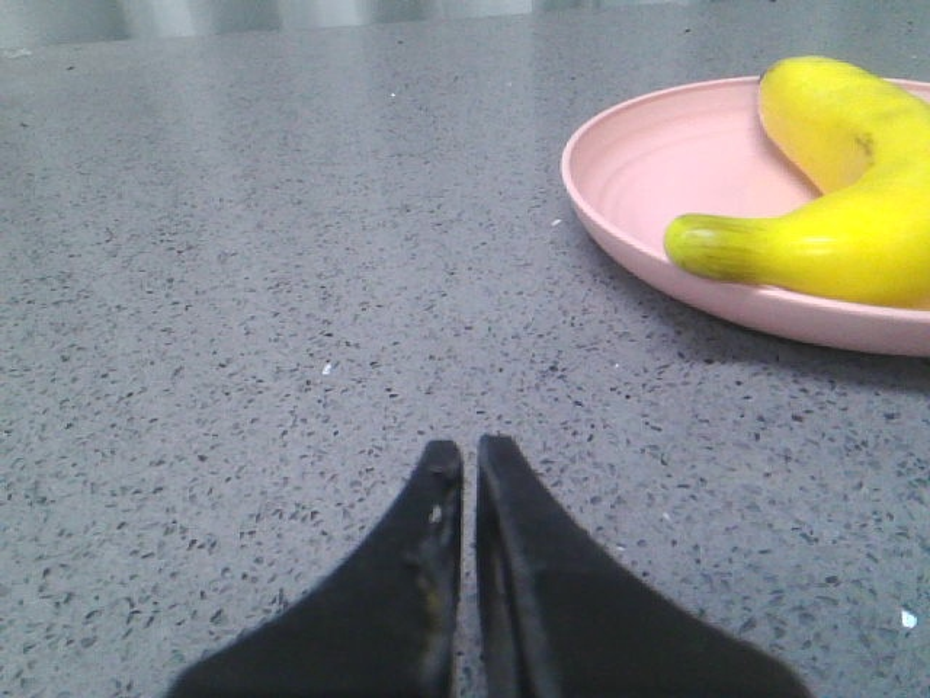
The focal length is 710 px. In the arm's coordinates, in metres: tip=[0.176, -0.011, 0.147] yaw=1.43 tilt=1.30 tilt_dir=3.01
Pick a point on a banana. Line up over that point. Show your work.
Banana: at (843, 204)
Where the gripper would land: (462, 657)
Error right in the image ≈ 0.102 m
Error up in the image ≈ 0.100 m
Image right, in the arm's axes = (cos(yaw), sin(yaw)) = (cos(1.43), sin(1.43)) = (0.140, 0.990)
Image up, in the arm's axes = (-sin(yaw), cos(yaw)) = (-0.990, 0.140)
Move = error right * image right + error up * image up = 0.102 * (0.140, 0.990) + 0.100 * (-0.990, 0.140) = (-0.085, 0.115) m
Target = tip + move = (0.176, -0.011) + (-0.085, 0.115) = (0.091, 0.104) m
Distance to move = sqrt((-0.085)^2 + 0.115^2) = 0.143 m
Already lined up (within 0.02 m)? 0.143 >= 0.02, so no
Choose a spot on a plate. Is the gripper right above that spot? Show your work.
Plate: at (654, 175)
Where the gripper would land: (462, 657)
Error right in the image ≈ 0.083 m
Error up in the image ≈ 0.212 m
Image right, in the arm's axes = (cos(yaw), sin(yaw)) = (cos(1.43), sin(1.43)) = (0.140, 0.990)
Image up, in the arm's axes = (-sin(yaw), cos(yaw)) = (-0.990, 0.140)
Move = error right * image right + error up * image up = 0.083 * (0.140, 0.990) + 0.212 * (-0.990, 0.140) = (-0.198, 0.112) m
Target = tip + move = (0.176, -0.011) + (-0.198, 0.112) = (-0.022, 0.101) m
Distance to move = sqrt((-0.198)^2 + 0.112^2) = 0.227 m
Lined up (within 0.02 m)? 0.227 >= 0.02, so no
